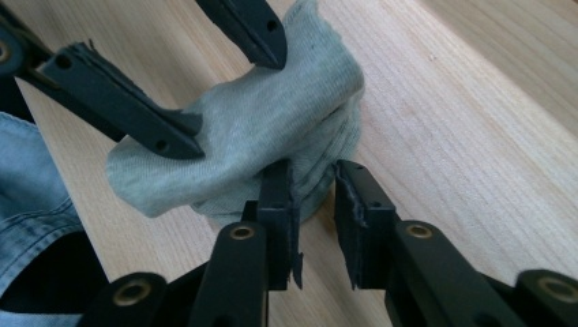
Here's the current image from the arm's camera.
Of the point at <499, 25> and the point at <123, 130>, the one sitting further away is the point at <499, 25>.
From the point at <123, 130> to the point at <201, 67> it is 72 mm.
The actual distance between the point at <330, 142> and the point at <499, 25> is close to 94 mm.
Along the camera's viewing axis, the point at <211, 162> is 83 mm out.
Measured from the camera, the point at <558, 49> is 116 mm away.
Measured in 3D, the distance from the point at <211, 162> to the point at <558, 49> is 139 mm.
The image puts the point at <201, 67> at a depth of 135 mm.
